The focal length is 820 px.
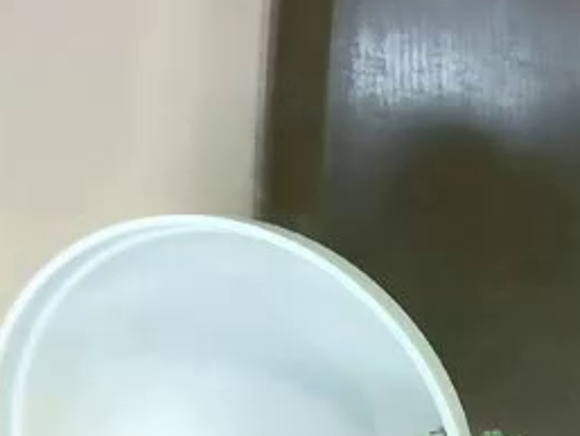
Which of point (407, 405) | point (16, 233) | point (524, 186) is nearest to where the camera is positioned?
point (407, 405)

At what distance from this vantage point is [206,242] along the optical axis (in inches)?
6.90

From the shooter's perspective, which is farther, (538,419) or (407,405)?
(538,419)

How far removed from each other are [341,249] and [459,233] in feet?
0.152

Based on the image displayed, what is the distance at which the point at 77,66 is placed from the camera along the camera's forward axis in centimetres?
33.6

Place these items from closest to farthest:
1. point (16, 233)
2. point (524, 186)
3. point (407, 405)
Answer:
1. point (407, 405)
2. point (524, 186)
3. point (16, 233)

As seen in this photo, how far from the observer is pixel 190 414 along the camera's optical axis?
192mm

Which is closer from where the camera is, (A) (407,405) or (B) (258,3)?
(A) (407,405)

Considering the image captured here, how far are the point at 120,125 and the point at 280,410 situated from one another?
0.185 metres

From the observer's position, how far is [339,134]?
1.007 feet

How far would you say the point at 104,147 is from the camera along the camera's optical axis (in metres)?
0.340

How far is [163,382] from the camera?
0.629 feet

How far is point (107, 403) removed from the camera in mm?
194

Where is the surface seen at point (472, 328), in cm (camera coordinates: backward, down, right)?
(-30.9, 4.3, 7.0)

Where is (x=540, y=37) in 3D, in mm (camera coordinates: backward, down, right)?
(-277, -65, 87)

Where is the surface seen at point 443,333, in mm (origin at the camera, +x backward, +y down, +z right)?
(-313, 45, 59)

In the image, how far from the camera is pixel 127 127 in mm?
335

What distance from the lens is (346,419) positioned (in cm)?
17.8

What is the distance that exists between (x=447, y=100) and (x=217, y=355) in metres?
0.149

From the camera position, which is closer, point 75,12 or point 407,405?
point 407,405

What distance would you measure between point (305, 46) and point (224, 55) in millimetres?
39

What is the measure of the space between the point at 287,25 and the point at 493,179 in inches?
3.67

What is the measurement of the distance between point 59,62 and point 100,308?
18.2cm
